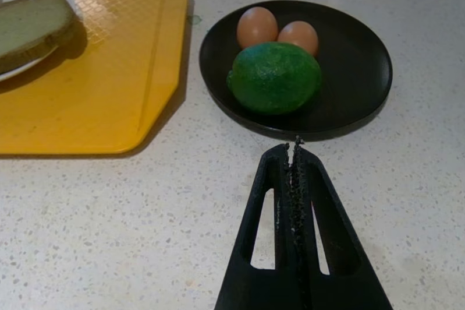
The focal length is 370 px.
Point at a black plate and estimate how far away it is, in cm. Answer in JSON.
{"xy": [353, 57], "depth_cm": 40.8}
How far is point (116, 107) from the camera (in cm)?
36.7
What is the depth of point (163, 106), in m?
0.343
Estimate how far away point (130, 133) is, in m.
0.350
